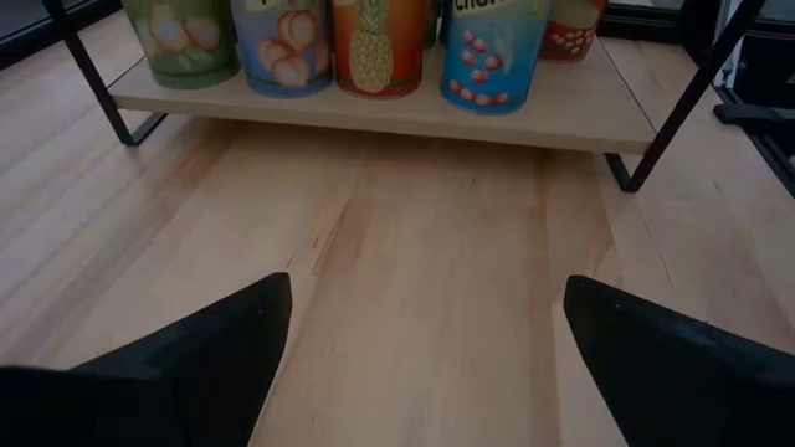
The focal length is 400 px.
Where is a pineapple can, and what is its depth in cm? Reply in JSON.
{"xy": [379, 25], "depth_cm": 26.6}
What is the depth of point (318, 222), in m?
0.268
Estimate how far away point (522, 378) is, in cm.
20.4
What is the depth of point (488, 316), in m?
0.227
